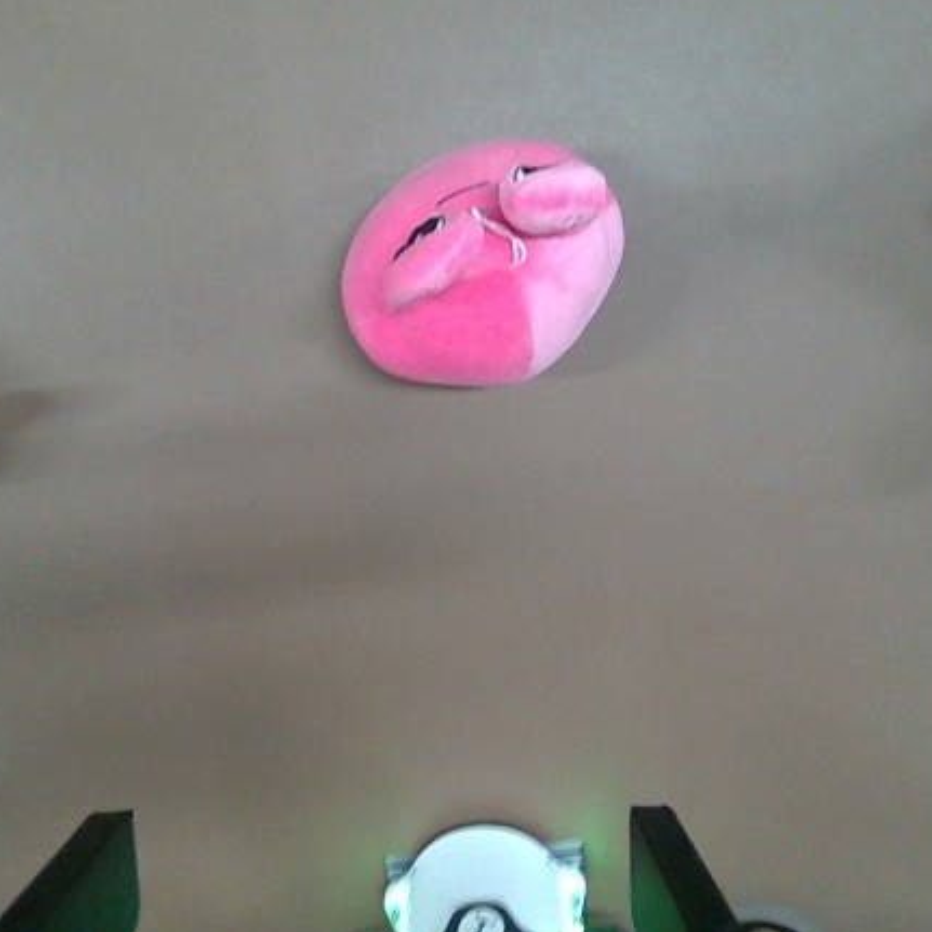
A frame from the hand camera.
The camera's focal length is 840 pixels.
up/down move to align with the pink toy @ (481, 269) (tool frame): up: 0.163 meters
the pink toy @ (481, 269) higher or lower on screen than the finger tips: higher
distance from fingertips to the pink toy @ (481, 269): 0.374 meters
